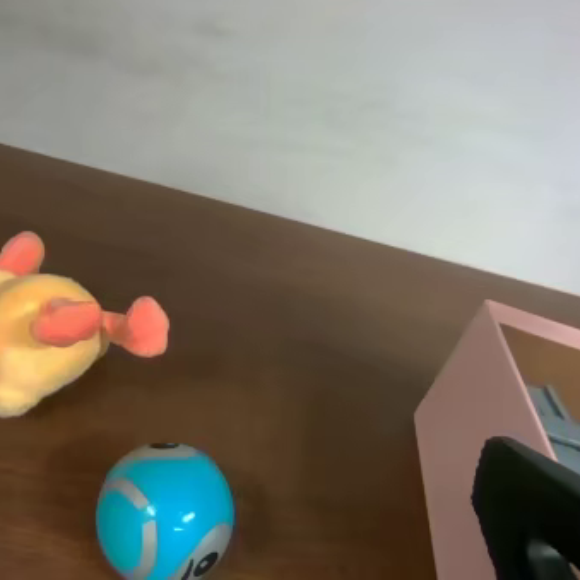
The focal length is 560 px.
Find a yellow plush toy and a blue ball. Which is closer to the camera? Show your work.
Yellow plush toy: pixel (28, 322), depth ≈ 27.7 cm
Blue ball: pixel (165, 500), depth ≈ 21.6 cm
Comparison: 21.6 < 27.7
Closer to the camera: blue ball
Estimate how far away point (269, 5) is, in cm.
52.0
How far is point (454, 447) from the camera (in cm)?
31.1
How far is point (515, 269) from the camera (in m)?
0.649
